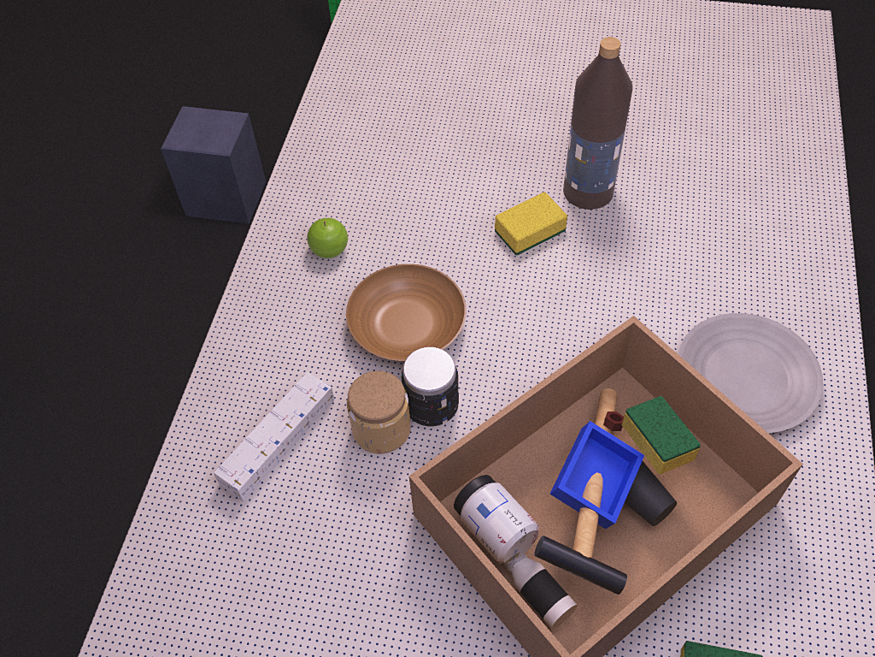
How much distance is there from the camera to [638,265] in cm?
151.0

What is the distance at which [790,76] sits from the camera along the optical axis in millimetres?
1768

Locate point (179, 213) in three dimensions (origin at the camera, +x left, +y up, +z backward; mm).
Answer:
(741, 330, -2641)

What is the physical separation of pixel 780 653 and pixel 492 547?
0.383 m

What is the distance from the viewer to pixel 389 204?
1.604m

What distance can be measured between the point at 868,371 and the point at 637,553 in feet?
4.358

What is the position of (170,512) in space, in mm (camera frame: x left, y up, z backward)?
(372, -257, -1280)

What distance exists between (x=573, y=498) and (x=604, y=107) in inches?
23.89

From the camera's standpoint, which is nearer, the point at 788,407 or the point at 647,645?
the point at 647,645

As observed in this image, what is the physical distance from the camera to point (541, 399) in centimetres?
126.3

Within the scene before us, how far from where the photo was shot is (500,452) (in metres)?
1.297

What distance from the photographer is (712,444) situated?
130.0 cm

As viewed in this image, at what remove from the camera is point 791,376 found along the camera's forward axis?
1.371 meters

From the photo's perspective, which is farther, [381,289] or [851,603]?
[381,289]

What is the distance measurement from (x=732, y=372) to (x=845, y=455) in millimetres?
193

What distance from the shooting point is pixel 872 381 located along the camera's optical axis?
2251 millimetres

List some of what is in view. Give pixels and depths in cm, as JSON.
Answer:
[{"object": "sponge", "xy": [660, 435], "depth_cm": 119.0}, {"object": "bottle", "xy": [542, 591], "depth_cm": 115.3}]

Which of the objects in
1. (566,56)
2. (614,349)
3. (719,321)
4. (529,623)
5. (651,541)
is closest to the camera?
(529,623)
